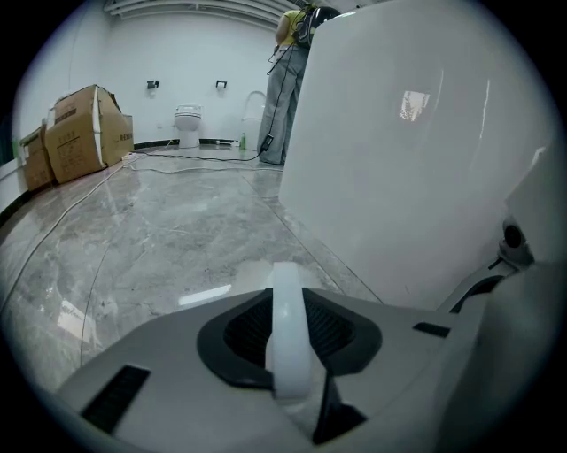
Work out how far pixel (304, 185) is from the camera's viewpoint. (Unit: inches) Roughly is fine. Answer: About 13 inches
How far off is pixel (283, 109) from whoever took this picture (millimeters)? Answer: About 706 millimeters
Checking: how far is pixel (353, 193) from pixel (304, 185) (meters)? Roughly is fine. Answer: About 0.13 meters
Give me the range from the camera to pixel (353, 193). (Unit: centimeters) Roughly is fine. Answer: About 21 centimeters
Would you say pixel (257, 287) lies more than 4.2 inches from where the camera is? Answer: Yes
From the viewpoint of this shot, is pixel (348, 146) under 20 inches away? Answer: Yes
